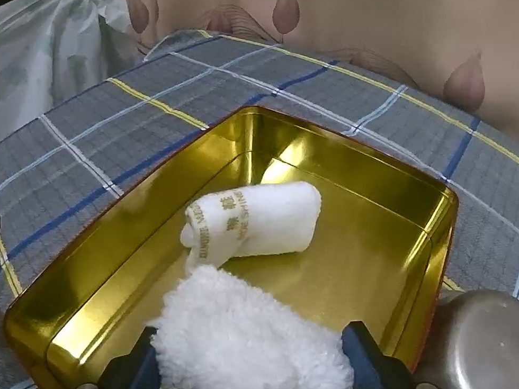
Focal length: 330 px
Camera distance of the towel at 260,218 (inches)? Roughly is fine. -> about 7 in
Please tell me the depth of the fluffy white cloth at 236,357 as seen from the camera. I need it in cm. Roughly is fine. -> about 10 cm
